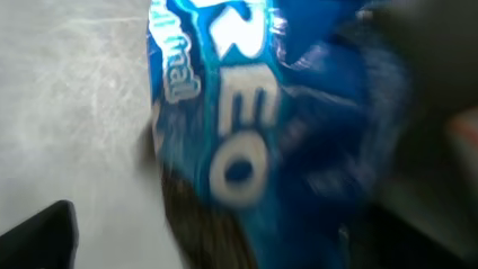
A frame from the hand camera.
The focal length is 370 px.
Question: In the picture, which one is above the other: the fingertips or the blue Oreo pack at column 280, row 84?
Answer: The blue Oreo pack at column 280, row 84.

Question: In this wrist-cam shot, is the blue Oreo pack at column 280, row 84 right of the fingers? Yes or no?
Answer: Yes.

